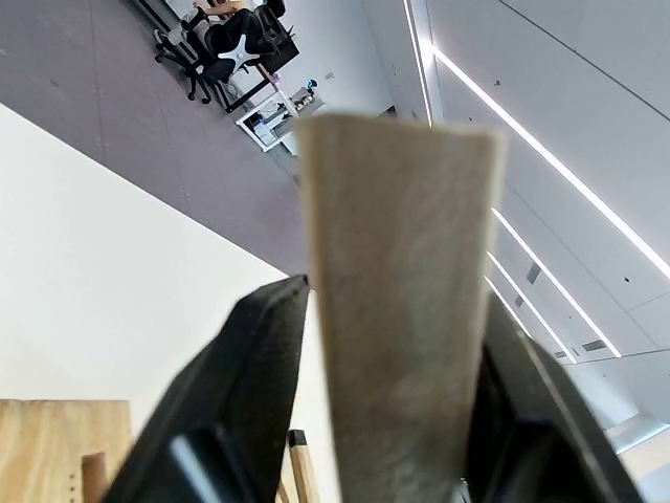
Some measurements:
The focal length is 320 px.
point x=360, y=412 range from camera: 6.2 centimeters.
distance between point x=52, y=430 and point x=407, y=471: 26.7 centimeters.
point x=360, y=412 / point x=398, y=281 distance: 2.7 centimeters.
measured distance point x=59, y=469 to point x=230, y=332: 24.5 centimeters.
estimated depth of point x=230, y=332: 6.4 centimeters.
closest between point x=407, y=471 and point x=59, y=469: Point x=407, y=471.
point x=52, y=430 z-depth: 21.2 centimeters.
